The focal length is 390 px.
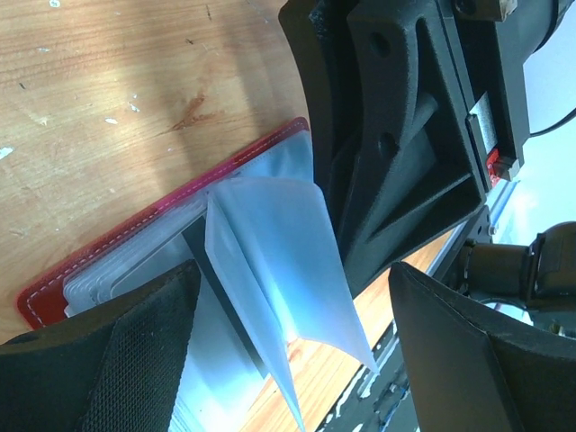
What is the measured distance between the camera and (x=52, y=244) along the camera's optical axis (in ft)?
0.430

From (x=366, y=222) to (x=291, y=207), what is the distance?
0.095 ft

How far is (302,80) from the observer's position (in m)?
0.151

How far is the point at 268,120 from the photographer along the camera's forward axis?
204 mm

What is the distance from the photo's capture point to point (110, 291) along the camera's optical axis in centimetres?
12.6

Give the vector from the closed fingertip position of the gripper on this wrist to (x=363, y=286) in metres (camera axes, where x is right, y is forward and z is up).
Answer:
(0.031, 0.020, -0.011)

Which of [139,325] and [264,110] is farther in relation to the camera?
[264,110]

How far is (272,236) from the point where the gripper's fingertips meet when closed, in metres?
0.017

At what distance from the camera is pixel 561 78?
0.543m

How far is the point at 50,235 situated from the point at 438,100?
136mm

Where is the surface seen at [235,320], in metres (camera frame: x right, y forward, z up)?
(-0.023, 0.167, -0.045)

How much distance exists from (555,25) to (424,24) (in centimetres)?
7.9

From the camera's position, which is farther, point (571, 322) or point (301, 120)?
point (571, 322)

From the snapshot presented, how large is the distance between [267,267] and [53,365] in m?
0.113

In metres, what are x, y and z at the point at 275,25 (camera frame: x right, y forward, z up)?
(-0.006, 0.206, 0.101)

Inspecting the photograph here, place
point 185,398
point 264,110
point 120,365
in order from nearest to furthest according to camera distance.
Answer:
point 120,365
point 185,398
point 264,110

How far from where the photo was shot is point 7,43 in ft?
0.395

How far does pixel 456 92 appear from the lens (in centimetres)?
12.1

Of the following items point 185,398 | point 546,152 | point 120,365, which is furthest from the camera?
point 546,152

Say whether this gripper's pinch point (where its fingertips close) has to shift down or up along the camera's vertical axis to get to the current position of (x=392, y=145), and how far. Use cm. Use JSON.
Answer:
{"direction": "up", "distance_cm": 4.4}

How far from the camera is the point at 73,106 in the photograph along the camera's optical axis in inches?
5.30

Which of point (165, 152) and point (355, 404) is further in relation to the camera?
point (355, 404)

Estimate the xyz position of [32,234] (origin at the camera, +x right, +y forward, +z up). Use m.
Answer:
(-0.083, 0.127, -0.006)

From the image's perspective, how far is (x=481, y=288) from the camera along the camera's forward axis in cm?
38.8

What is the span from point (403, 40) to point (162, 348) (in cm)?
10.8

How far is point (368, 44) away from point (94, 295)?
0.115 metres

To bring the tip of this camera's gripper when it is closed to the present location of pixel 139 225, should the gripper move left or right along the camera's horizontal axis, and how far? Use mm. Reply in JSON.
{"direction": "left", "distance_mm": 58}
